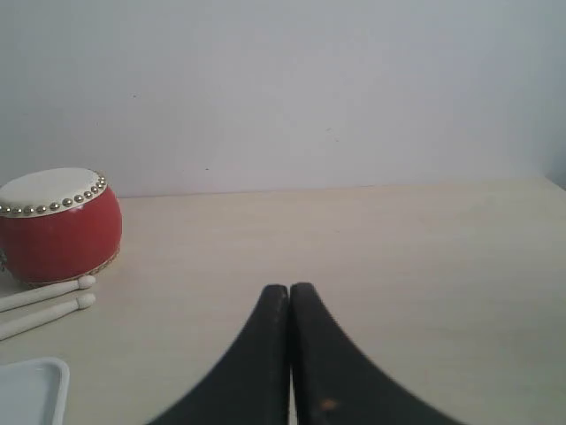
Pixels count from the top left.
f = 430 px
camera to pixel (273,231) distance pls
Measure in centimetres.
The depth is 59.5 cm.

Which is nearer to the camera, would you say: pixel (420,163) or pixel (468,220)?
Pixel (468,220) is closest.

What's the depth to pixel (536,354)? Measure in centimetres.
About 38.4 cm from the camera.

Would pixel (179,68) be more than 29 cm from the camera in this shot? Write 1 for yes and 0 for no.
1

